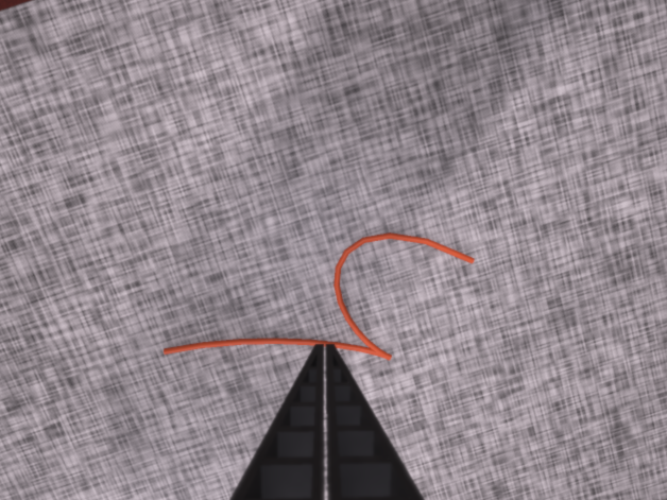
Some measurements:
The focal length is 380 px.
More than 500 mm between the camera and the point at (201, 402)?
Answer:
no
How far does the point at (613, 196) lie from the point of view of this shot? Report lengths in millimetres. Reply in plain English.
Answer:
Around 282 mm.
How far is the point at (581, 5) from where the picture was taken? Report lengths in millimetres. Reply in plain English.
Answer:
Roughly 265 mm from the viewpoint.
